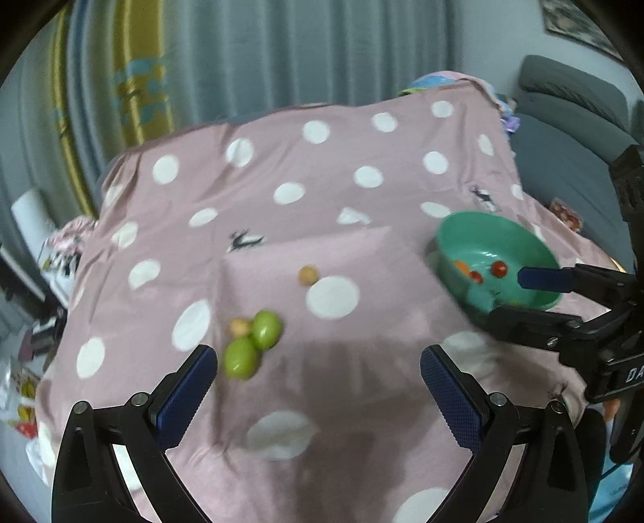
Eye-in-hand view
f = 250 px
Need the farther of the cloth at [362, 225] and the surface at [273, 434] from the camera. Answer in a sentence.
The cloth at [362, 225] is the farther one.
Depth to the surface at [235, 408], please. Give it in mm. No need to be exact. Tell me briefly.
Looks like 209 millimetres.
Find the depth of the surface at [427, 309]. Give it in mm. No need to be exact. Answer in a sentence.
The depth is 272 millimetres.
Where along the depth axis is the surface at [245, 304], counting from the camera? Give it in mm. No need to be exact. Tell me briefly.
312 millimetres or so.
Nearer to camera: the surface at [257, 206], or the surface at [309, 464]? Answer in a sentence.
It looks like the surface at [309, 464] is nearer.
Say the depth of the surface at [320, 186]. Give it in mm. No need to be exact. Tell me briefly.
About 546 millimetres from the camera.
